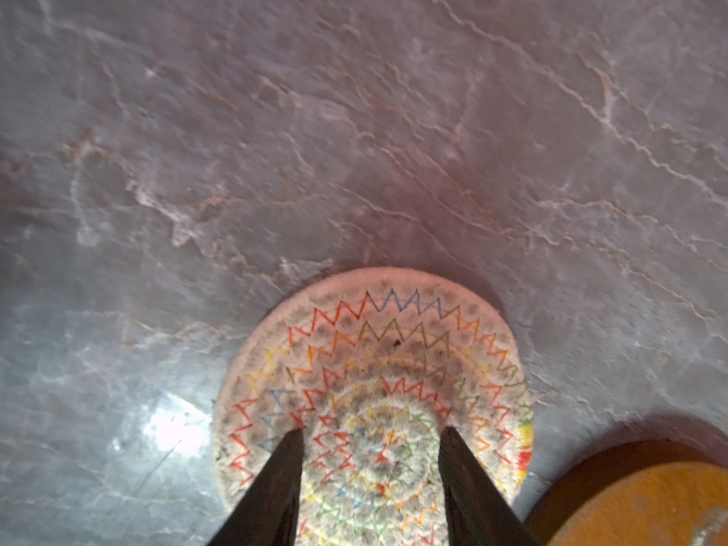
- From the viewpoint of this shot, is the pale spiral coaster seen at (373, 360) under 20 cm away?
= Yes.
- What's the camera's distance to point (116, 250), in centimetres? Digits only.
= 9.2
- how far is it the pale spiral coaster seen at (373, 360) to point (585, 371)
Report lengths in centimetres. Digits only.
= 8.1
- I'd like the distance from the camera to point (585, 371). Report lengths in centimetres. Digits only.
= 11.1
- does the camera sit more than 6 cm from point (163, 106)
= Yes.
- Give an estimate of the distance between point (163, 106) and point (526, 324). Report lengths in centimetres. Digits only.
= 13.0
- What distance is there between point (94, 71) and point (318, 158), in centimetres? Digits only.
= 6.3
